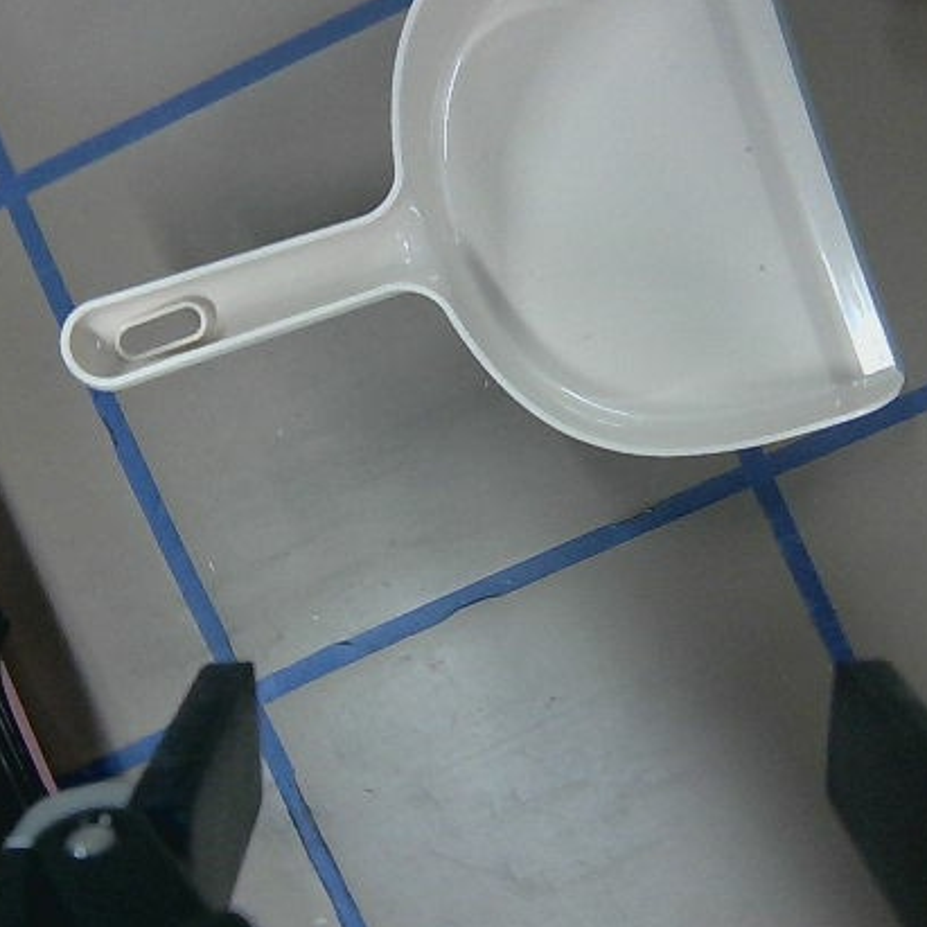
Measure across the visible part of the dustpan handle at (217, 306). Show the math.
Physical size ≈ 12.8 cm
Opposite edges: (63, 358), (419, 240)
Size in the image = sqrt((419 - 63)^2 + (358 - 240)^2) = 375 px
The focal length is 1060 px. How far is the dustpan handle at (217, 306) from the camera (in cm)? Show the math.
Distance from the camera = focal length * physical size / size in the image = 1060 * 12.8 / 375 = 36.2 cm
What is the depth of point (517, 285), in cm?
43.4
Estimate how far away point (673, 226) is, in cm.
42.9
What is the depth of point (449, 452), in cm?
44.3
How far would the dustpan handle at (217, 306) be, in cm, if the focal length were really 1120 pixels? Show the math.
Distance from the camera = focal length * physical size / size in the image = 1120 * 12.8 / 375 = 38.2 cm
